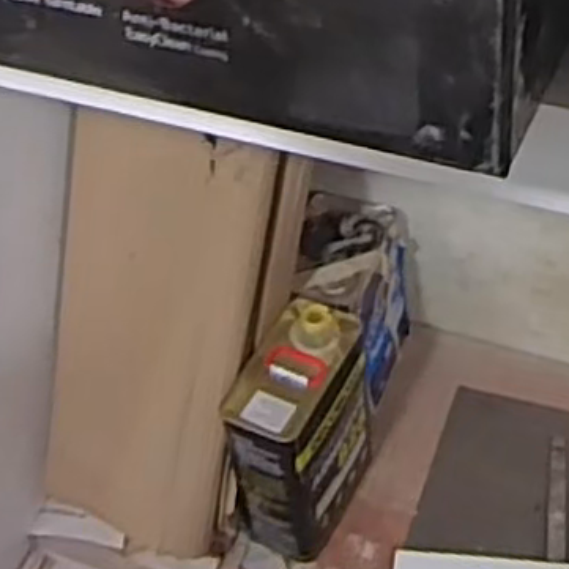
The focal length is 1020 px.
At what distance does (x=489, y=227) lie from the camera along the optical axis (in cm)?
118.3

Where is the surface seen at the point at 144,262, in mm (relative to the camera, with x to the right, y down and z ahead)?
(-143, -23, 1059)

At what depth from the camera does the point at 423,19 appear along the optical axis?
375 millimetres

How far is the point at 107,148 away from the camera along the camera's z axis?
1037 millimetres

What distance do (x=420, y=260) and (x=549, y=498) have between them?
1.072 feet

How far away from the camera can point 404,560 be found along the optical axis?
1.16 metres

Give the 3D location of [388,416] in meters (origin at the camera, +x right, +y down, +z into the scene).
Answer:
(0.132, 0.167, 1.291)

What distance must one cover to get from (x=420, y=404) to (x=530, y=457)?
0.15 meters

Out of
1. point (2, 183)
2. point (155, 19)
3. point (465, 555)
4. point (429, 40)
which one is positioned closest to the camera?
point (429, 40)

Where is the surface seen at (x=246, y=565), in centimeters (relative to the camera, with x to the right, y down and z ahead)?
(-4.2, 31.8, 118.2)

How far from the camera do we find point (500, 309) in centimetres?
128.2

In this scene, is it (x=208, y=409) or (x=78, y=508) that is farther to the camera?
(x=78, y=508)

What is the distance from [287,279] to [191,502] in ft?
0.84

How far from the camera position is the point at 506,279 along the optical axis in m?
1.24

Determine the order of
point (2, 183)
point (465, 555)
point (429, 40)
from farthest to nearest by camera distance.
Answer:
point (465, 555) → point (2, 183) → point (429, 40)

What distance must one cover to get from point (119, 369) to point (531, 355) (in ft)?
1.75

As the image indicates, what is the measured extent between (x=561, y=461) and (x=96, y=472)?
54.0 centimetres

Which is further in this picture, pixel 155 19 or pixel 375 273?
pixel 375 273

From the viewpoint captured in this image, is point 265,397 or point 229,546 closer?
point 265,397

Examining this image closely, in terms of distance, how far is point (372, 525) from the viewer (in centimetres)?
119.0

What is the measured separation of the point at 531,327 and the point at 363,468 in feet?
0.92

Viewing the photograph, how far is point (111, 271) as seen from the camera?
109.5cm

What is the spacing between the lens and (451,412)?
4.192 ft
